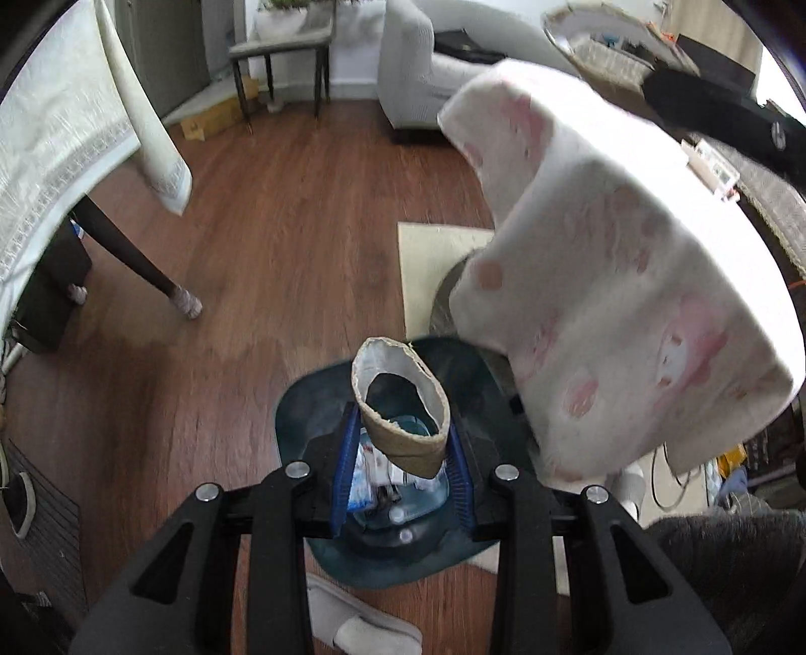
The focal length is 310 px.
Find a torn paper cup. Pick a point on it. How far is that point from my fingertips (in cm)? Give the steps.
Where the fingertips would meet: at (399, 414), depth ≈ 13.1 cm
Torn paper cup: at (418, 453), depth ≈ 10.3 cm
Forward = object depth - fingertip depth = 10.3 - 13.1 = -2.8 cm
Right of the fingertips ≈ 0.7 cm
Down from the fingertips ≈ 0.7 cm
Total distance = sqrt(forward^2 + right^2 + down^2) = sqrt((-2.8)^2 + 0.7^2 + 0.7^2) = 3.0 cm
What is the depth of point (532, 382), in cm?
22.6
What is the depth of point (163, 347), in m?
0.56
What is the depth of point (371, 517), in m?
0.45
